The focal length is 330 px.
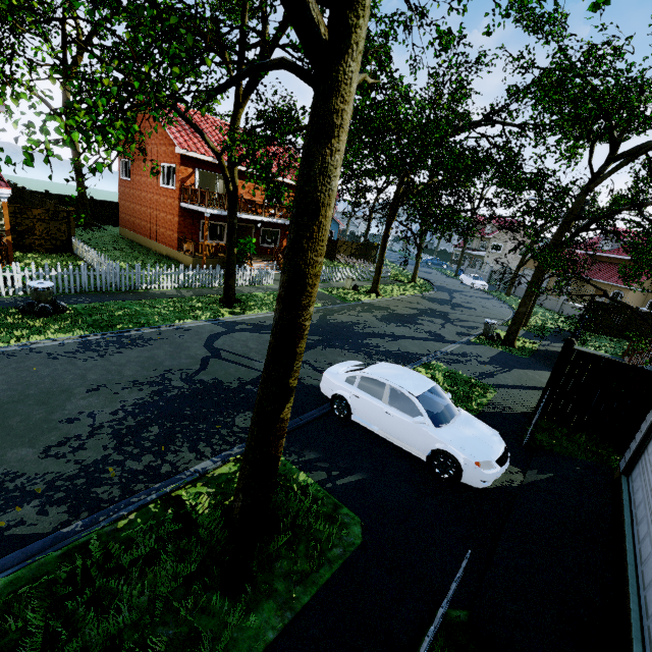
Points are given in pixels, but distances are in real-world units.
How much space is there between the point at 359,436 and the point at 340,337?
6.75 meters

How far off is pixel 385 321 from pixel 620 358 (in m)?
13.9

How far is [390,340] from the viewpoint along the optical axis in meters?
15.0

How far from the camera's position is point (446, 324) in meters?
19.8

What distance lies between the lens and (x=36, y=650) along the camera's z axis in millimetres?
3404

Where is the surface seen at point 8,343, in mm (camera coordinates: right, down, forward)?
(-8738, 491, 8977)

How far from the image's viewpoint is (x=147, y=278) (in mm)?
16547

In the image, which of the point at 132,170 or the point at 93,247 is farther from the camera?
the point at 132,170

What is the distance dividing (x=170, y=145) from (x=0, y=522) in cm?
2111

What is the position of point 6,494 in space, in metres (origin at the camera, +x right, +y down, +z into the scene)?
(-4.86, 2.57, 4.96)

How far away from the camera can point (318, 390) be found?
9586 millimetres

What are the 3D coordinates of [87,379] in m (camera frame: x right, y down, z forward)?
(-5.90, 1.32, 8.05)

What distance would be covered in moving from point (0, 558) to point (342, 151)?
6553 millimetres

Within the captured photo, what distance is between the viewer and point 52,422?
257 inches

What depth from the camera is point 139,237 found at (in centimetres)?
2458

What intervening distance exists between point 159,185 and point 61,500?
70.2 ft

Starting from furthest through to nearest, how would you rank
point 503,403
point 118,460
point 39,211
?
point 39,211, point 503,403, point 118,460

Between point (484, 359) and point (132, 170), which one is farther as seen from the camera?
point (132, 170)

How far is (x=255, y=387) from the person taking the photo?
29.9 ft

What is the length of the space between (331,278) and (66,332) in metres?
17.7

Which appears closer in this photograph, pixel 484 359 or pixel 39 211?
pixel 484 359

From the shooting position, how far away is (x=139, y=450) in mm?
6234

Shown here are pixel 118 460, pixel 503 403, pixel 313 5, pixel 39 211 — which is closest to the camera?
pixel 313 5
